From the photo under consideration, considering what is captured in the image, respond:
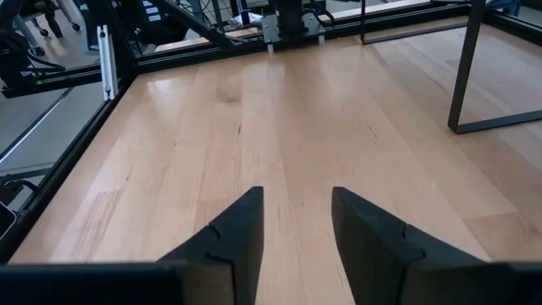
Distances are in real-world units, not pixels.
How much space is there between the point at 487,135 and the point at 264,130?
0.259m

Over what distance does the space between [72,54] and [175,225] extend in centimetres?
409.2

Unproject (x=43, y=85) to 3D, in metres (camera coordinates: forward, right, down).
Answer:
(0.652, -0.496, -0.146)

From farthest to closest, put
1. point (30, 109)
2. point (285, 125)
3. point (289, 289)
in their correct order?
point (30, 109) → point (285, 125) → point (289, 289)

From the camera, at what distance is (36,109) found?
2.766m

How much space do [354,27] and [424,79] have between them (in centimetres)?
24.1

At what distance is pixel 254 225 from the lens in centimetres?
7.6

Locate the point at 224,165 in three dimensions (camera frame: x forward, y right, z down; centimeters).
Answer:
(35.9, -5.5, 1.6)

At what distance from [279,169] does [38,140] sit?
261.3cm

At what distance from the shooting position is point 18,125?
2557 millimetres

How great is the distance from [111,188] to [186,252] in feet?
1.139

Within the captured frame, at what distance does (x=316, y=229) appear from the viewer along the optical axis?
26.8cm

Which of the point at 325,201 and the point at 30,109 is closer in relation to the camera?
the point at 325,201

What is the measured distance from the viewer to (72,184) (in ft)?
1.243

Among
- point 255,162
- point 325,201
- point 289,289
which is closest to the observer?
point 289,289

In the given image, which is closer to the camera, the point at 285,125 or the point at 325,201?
the point at 325,201

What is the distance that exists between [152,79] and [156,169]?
31.1 cm

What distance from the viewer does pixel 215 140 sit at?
0.403m

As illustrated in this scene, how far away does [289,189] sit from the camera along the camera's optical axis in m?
0.311

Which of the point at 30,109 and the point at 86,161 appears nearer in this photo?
the point at 86,161

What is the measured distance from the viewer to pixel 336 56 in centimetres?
55.7

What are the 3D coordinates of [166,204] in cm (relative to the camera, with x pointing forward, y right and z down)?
(32.2, -11.2, 5.6)

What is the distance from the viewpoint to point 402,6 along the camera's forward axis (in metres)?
0.664
